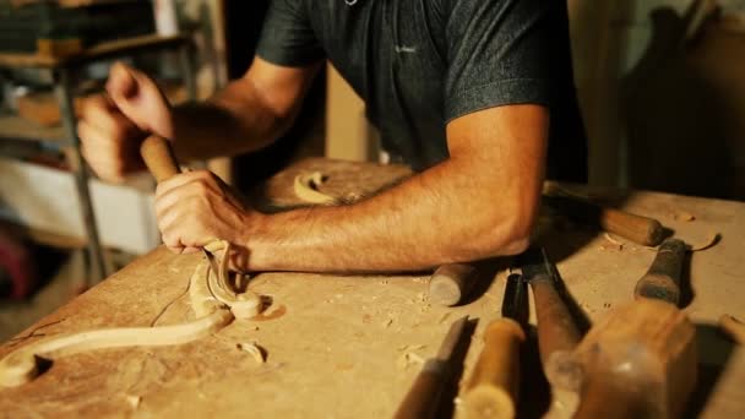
Question: What would you say the width of the carving tool at 553,332 is? Tell me briefly.
Answer: Best guess: 0.034 metres.

Question: Please determine how far apart the tool with metal ferrule at 167,170 and the chisel at 663,273 are. Answer in a sentence.
Answer: My estimate is 0.523 metres.

Question: Would the chisel at 663,273 make it through a 0.013 metres-wide passage? True or false?
Answer: false

Question: Depth estimate for the tool with metal ferrule at 167,170, please. Tell me briefly.
Answer: Close to 0.990 metres.

Question: Determine the physical width of the tool with metal ferrule at 167,170. Answer in a sentence.
Answer: I'd put it at 0.026 metres.

Question: Which of these is closer to the viewer: the carving tool at 553,332 or the metal table leg at 80,177? Answer in a sentence.
Answer: The closer one is the carving tool.

